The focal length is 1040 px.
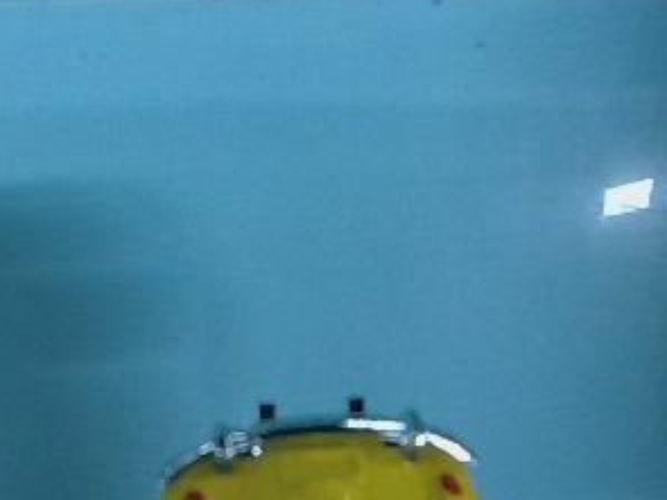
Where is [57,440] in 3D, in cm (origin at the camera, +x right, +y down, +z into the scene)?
(-5.3, 3.7, 20.0)

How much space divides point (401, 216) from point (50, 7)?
0.07 meters

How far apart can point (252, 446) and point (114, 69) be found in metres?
0.08

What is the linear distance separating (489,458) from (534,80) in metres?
0.07

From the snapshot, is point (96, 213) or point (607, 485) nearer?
point (96, 213)

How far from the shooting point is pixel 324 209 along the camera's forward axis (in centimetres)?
19.3

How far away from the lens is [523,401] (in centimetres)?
20.7

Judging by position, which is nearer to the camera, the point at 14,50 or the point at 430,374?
the point at 14,50

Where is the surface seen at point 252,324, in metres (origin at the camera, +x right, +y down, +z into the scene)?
(-0.015, 0.014, 0.197)

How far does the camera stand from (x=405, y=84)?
0.19 m

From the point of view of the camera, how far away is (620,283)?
20.3 centimetres

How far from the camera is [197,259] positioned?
0.19 metres

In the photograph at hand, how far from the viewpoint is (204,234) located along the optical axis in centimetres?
19.1

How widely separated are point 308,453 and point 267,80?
0.08m

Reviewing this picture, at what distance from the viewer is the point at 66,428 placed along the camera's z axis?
199mm

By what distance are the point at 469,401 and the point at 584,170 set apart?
0.05 meters

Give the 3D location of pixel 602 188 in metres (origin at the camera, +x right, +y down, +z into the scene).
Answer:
(0.049, -0.011, 0.197)

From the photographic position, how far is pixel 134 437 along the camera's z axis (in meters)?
0.20

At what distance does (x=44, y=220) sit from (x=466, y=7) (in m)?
0.09

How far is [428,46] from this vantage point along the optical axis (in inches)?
7.32
